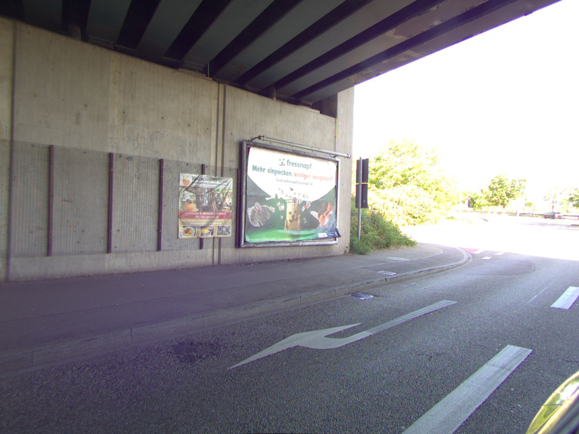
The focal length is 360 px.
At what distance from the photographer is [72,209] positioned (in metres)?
6.85

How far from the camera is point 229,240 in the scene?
9.26m

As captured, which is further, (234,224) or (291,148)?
(291,148)

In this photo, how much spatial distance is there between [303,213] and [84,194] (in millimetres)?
5919

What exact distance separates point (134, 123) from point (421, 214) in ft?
154

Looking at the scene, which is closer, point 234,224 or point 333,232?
point 234,224

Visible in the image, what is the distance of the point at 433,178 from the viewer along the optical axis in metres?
54.6

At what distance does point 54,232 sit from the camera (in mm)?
6635

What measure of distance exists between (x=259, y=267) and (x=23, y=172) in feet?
17.0

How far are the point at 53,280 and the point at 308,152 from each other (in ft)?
23.8

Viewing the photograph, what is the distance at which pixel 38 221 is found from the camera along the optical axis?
21.2 feet

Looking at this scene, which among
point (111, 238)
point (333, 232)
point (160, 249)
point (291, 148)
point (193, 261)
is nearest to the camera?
point (111, 238)

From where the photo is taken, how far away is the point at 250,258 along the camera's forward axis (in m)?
9.69

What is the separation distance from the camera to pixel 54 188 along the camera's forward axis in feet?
21.7

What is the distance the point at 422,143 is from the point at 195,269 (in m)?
59.8

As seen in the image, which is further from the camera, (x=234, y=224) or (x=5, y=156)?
(x=234, y=224)

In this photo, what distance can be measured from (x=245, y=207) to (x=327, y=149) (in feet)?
10.3

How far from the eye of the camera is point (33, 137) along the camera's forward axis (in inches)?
251

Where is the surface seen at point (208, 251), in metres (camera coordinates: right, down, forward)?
(-2.01, 0.82, 8.89)

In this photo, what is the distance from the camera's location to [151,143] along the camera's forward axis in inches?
309

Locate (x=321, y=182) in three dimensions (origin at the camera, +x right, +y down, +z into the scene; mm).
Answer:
(1003, -1052, 11361)

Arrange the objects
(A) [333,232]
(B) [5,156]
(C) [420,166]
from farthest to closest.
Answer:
(C) [420,166], (A) [333,232], (B) [5,156]

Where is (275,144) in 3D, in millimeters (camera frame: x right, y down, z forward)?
(-383, -1954, 10044)
